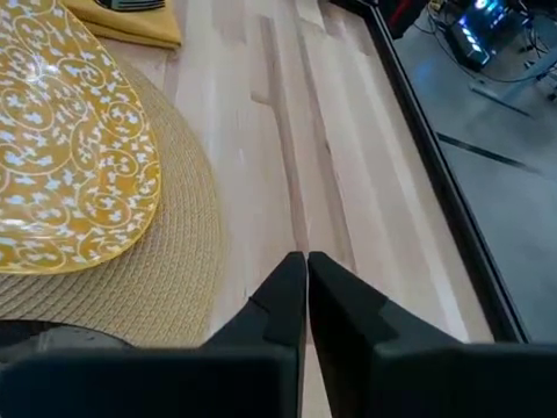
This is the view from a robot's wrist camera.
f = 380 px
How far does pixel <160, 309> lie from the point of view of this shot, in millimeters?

224 mm

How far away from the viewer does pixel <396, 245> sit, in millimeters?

353 mm

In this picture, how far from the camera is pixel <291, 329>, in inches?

2.5 in

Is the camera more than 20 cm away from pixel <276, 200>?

Yes

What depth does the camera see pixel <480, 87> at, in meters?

3.069 m

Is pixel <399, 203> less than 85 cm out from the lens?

Yes

